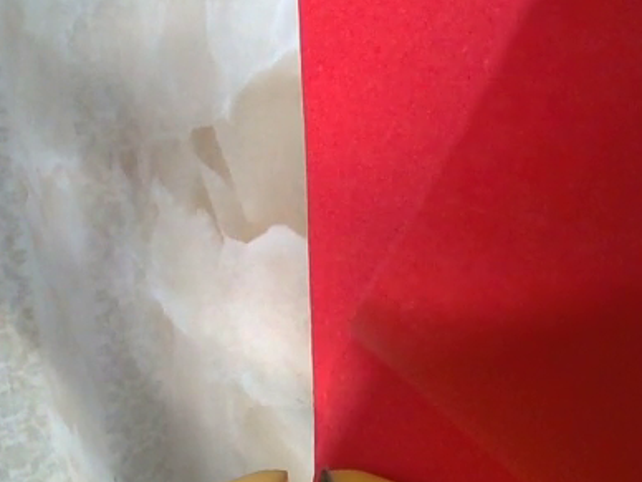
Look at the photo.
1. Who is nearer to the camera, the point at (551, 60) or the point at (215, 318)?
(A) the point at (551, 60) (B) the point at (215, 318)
(A) the point at (551, 60)
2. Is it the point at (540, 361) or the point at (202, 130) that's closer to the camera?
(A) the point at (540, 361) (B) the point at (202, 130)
(A) the point at (540, 361)
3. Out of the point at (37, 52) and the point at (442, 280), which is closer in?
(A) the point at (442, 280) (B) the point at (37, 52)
(A) the point at (442, 280)
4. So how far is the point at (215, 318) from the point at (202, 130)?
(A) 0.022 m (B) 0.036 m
(B) 0.036 m
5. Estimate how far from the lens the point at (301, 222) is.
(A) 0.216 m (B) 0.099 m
(B) 0.099 m
